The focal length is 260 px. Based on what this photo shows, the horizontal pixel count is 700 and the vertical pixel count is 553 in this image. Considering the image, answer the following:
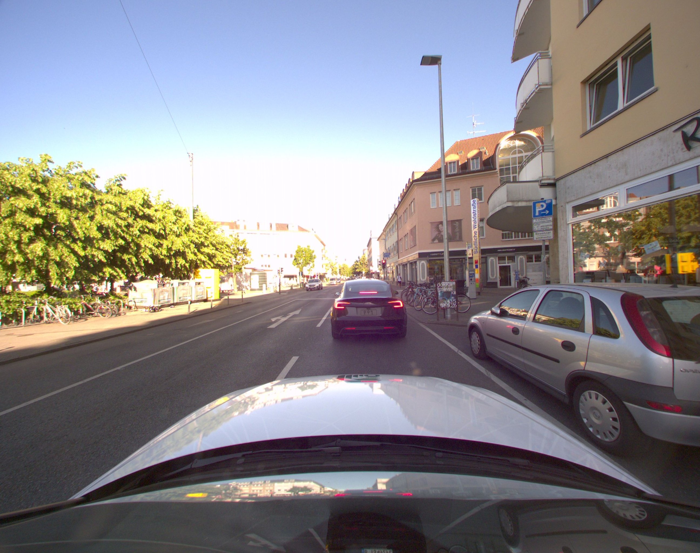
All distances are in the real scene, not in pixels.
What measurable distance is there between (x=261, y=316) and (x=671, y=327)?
440 inches

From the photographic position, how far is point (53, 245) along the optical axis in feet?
34.9

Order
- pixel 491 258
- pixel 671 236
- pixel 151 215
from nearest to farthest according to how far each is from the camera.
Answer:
1. pixel 671 236
2. pixel 151 215
3. pixel 491 258

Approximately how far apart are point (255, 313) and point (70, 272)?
7351 mm

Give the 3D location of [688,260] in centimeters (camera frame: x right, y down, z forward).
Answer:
(686, -28, 538)

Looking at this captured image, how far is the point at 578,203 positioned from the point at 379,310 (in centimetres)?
707

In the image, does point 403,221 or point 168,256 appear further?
point 403,221

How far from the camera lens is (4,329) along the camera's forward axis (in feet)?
30.3

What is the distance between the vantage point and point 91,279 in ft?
40.9

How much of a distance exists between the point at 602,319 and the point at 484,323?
2.09m

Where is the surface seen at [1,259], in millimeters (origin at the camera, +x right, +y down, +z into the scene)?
(-12645, -547, 9368)

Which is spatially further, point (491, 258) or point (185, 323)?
point (491, 258)

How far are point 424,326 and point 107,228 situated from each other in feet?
50.7

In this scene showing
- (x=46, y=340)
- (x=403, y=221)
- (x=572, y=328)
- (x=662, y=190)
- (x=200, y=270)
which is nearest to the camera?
(x=572, y=328)

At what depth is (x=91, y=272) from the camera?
12.6 meters

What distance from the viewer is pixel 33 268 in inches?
404

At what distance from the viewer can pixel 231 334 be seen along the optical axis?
24.0 feet

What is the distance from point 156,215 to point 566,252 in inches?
767

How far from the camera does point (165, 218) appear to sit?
53.4 feet

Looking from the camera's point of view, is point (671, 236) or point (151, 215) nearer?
point (671, 236)

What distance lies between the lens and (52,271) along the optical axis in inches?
414

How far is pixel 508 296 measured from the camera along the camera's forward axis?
4.00 m

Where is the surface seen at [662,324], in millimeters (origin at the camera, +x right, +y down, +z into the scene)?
(2750, 438, 2342)
